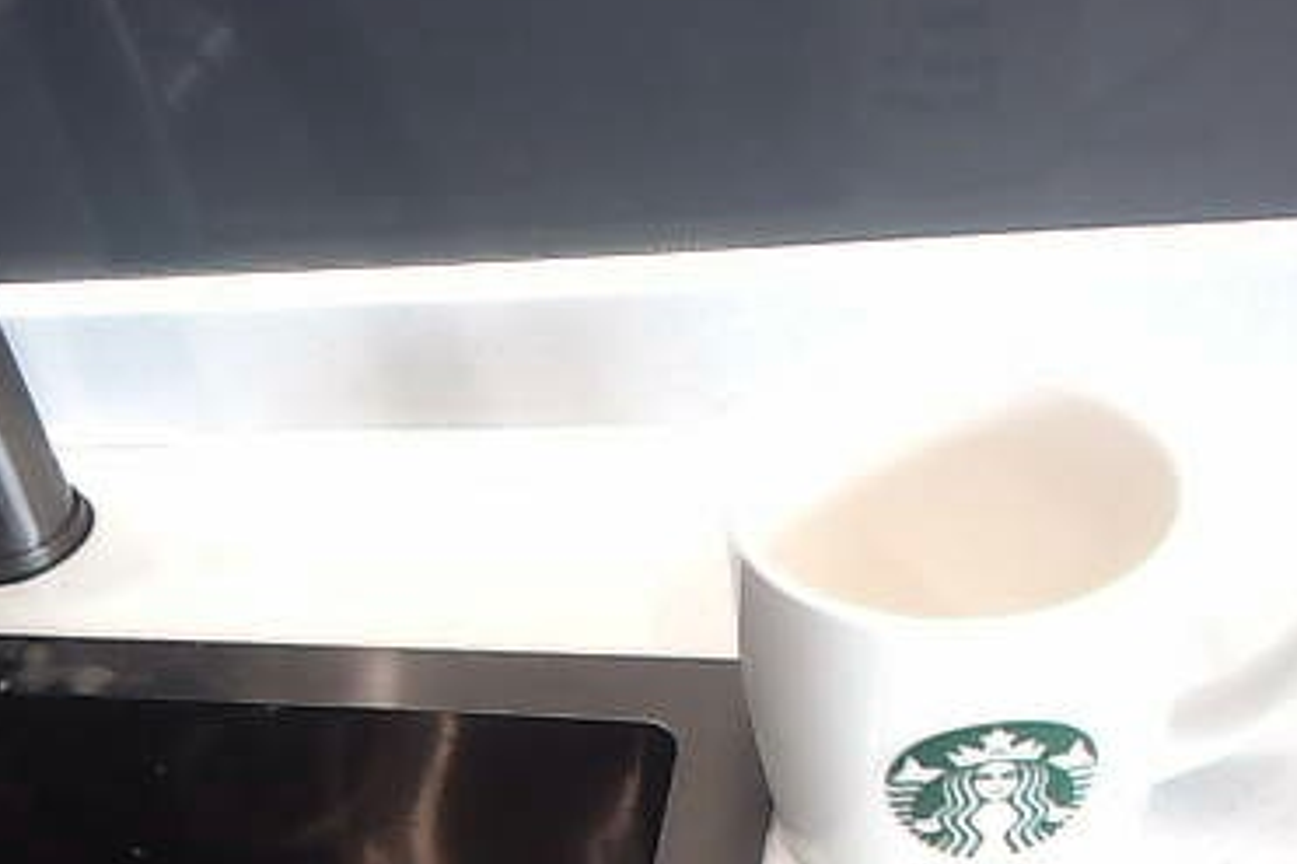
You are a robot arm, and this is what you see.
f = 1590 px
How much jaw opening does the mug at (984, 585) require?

The mug at (984, 585): about 4.3 in.

